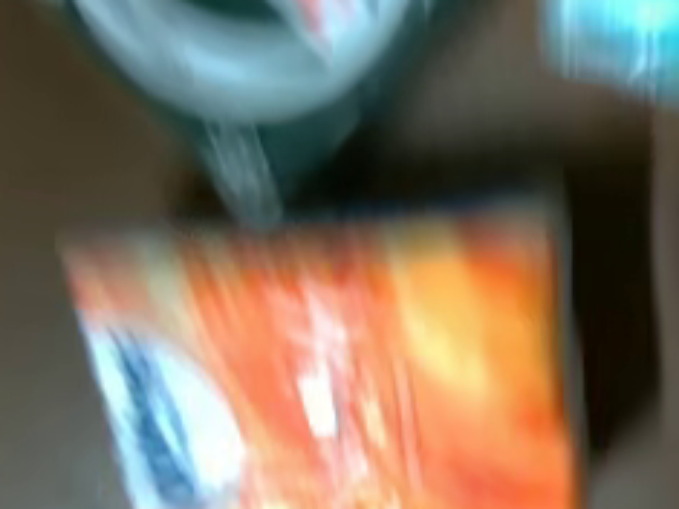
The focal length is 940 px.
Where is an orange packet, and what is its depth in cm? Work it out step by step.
Pixel: (330, 354)
Edge pixels: (112, 418), (570, 382)
Apparent size = √((570 - 112)² + (418 - 382)²) = 459 px
Actual size ≈ 7.0 cm
Depth = focal length × actual size / apparent size = 940 × 7.0 / 459 = 14.3 cm
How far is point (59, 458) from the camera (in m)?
0.19
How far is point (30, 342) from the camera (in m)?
0.18
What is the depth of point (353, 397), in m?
0.13
